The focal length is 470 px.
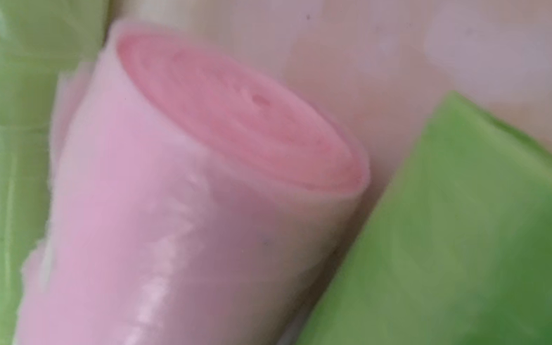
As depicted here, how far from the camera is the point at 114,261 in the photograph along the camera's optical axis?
78 mm

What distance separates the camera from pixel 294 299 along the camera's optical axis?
84 millimetres

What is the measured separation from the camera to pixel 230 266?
0.07m

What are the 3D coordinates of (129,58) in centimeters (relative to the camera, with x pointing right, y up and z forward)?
(-2.1, 1.5, 7.8)

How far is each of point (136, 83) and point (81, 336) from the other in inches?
1.67

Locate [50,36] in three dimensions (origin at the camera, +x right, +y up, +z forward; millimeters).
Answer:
(-50, 27, 120)

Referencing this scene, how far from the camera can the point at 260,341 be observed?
85mm

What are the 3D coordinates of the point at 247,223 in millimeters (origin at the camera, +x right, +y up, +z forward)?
(-4, -7, 69)

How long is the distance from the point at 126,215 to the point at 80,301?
0.02 m

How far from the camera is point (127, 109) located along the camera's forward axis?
0.07 meters

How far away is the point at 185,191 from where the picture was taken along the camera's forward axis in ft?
0.23

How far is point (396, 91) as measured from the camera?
3.89 inches

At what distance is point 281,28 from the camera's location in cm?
11.4

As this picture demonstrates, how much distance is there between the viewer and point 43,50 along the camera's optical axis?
0.394 feet
